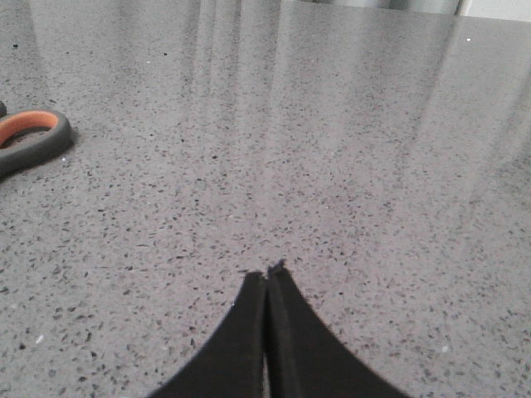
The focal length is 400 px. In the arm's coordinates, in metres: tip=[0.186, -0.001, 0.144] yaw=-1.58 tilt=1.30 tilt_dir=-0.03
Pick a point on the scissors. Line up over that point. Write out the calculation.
Scissors: pixel (32, 139)
Going straight down, the gripper lands at: (265, 373)
Offset right in the picture ~ -0.124 m
Offset up in the picture ~ 0.121 m
Picture right, in the arm's axes = (cos(yaw), sin(yaw)) = (cos(-1.58), sin(-1.58)) = (-0.009, -1.000)
Picture up, in the arm's axes = (-sin(yaw), cos(yaw)) = (1.000, -0.009)
Move = offset right * picture right + offset up * picture up = -0.124 * (-0.009, -1.000) + 0.121 * (1.000, -0.009) = (0.122, 0.123) m
Goal = tip + move = (0.186, -0.001) + (0.122, 0.123) = (0.308, 0.122) m
Length of the move = sqrt(0.122**2 + 0.123**2) = 0.173 m
Lined up before the move (within 0.02 m)? 0.173 >= 0.02, so no
